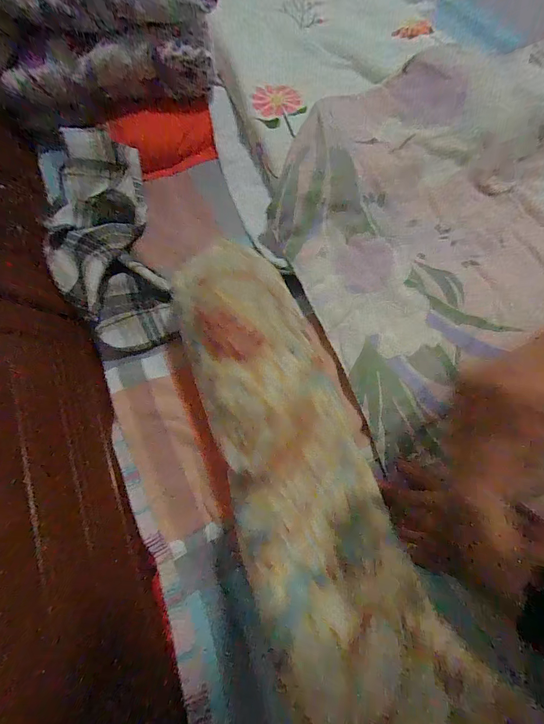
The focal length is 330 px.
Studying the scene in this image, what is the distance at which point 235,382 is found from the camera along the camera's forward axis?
1.055 ft

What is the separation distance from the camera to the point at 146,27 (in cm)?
46.8

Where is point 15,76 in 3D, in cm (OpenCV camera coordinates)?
(-36.7, -40.9, 46.8)

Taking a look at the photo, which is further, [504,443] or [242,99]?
[242,99]

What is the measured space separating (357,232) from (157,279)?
0.955ft

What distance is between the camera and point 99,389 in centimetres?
41.2

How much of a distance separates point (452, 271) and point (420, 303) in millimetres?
73

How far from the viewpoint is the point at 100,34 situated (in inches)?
18.22

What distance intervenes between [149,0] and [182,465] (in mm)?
624

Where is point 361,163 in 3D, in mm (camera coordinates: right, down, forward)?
(135, -300, 493)

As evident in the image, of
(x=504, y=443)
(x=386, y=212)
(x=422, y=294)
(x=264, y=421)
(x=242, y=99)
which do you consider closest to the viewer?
(x=264, y=421)

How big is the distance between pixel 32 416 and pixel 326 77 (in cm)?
74.9

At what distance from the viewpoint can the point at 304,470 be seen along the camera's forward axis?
0.281 metres

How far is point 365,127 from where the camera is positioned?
50.3 cm

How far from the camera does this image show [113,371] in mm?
427

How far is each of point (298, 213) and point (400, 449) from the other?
343mm

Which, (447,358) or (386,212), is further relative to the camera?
(386,212)

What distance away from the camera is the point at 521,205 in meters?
0.470

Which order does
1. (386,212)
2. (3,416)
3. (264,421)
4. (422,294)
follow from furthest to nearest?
1. (386,212)
2. (422,294)
3. (3,416)
4. (264,421)

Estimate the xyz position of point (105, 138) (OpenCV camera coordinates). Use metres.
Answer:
(-0.257, -0.346, 0.505)

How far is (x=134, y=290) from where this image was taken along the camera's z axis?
0.462m

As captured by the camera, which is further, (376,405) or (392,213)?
(392,213)

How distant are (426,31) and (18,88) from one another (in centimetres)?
68.2
